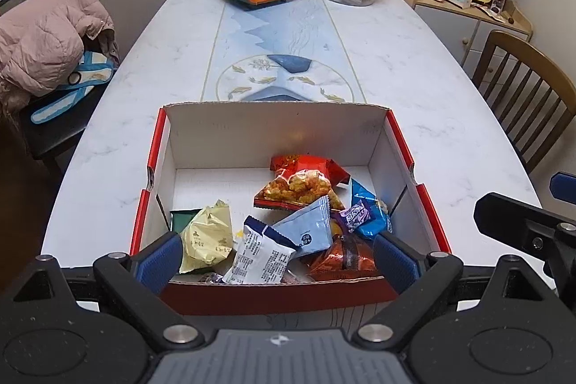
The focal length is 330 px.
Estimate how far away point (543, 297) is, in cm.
6.0
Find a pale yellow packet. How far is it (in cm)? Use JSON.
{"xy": [208, 236], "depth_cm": 32.9}
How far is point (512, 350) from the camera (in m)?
0.04
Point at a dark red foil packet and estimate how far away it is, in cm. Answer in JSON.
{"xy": [342, 253], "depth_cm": 30.0}
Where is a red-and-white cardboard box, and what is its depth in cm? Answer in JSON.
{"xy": [379, 144], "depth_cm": 43.6}
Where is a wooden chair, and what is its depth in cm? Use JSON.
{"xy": [526, 95], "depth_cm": 99.3}
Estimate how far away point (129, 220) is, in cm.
38.9
